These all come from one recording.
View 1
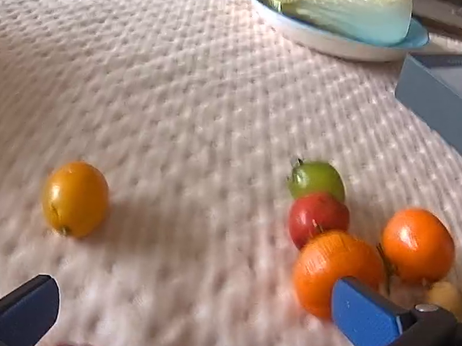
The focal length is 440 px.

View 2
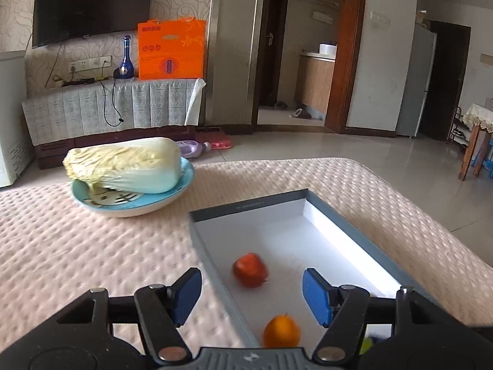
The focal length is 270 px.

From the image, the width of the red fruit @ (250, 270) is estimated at 3.2 cm.
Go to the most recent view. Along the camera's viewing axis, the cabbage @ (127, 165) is 35.1 cm out.
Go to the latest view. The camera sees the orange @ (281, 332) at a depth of 19.5 cm.
